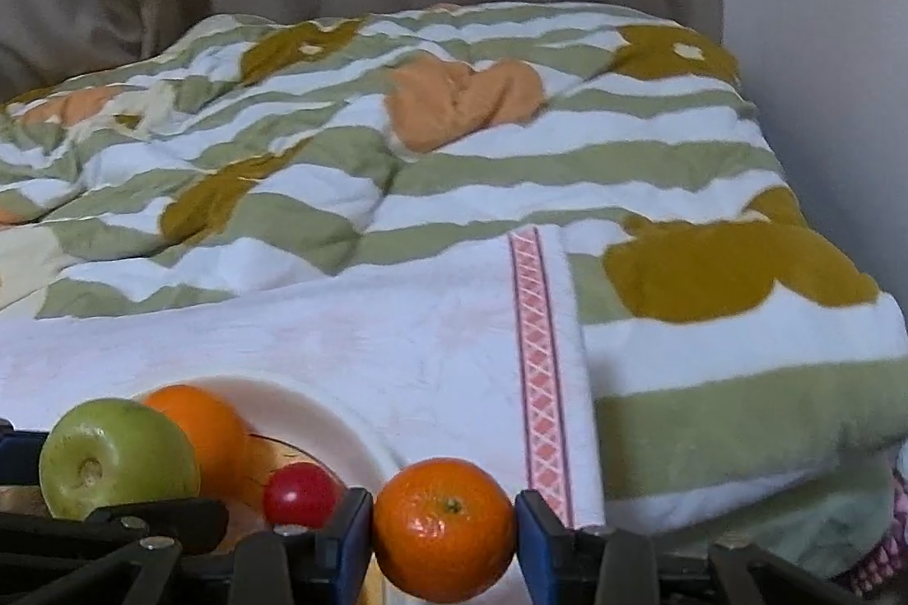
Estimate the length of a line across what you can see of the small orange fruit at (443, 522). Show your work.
True span ≈ 3.3 cm
Edges: (443, 458), (443, 602)
Span in the image = 602 - 458 = 144 px
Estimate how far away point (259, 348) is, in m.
0.325
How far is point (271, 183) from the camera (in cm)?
67.2
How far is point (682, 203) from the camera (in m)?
0.627
